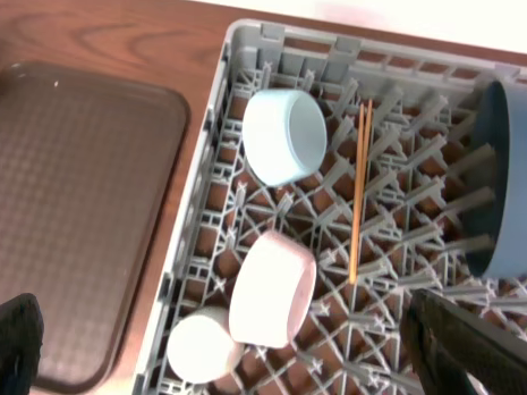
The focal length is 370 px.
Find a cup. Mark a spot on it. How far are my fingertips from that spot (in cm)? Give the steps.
Where the fingertips would meet: pixel (215, 324), depth ≈ 9.5 cm
Cup: pixel (283, 122), depth ≈ 39.1 cm
Ahead = object depth - fingertip depth = 39.1 - 9.5 = 29.6 cm
Right of the fingertips ≈ 7.2 cm
Down from the fingertips ≈ -10.6 cm
Straight-line distance = √(ahead² + right² + down²) = √(29.6² + 7.2² + (-10.6)²) = 32.3 cm
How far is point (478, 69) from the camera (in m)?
0.44
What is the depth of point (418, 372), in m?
0.09
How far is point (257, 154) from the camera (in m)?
0.41
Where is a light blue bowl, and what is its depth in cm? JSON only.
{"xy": [523, 126], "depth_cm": 29.2}
